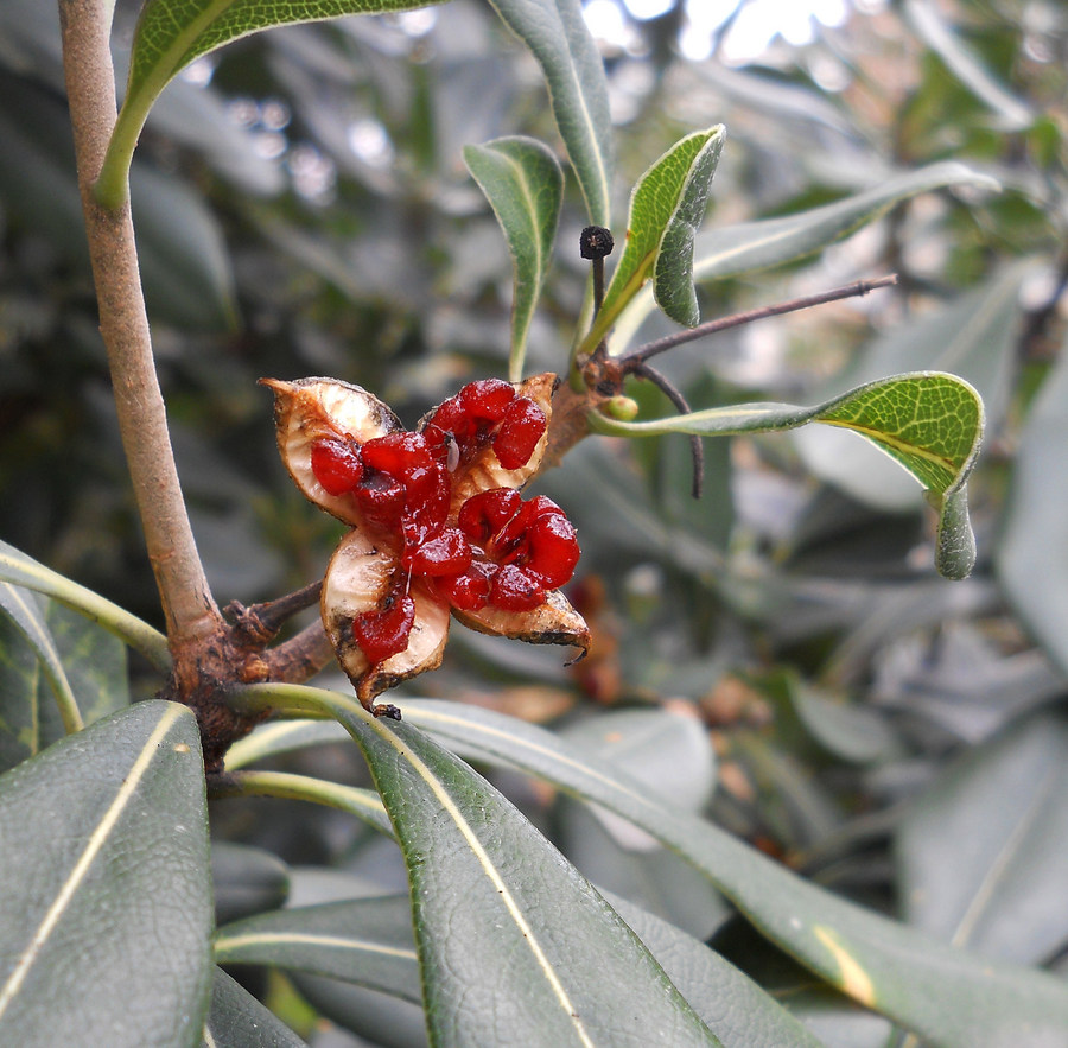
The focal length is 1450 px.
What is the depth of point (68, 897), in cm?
8.7
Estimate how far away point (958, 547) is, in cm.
10.2
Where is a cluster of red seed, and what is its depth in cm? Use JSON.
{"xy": [423, 500], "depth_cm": 10.4}
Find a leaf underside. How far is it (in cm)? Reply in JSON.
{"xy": [882, 418], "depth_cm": 10.1}
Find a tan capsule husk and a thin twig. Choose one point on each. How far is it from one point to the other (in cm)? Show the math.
Tan capsule husk: pixel (366, 594), depth ≈ 10.0 cm
Thin twig: pixel (751, 316), depth ≈ 11.3 cm
Gap in the image plane ≈ 3.5 cm
Depth gap = 11.3 - 10.0 = 1.3 cm
Straight-line distance = √(gap in the image plane² + depth gap²) = √(3.5² + 1.3²) = 3.7 cm
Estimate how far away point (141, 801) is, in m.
0.094
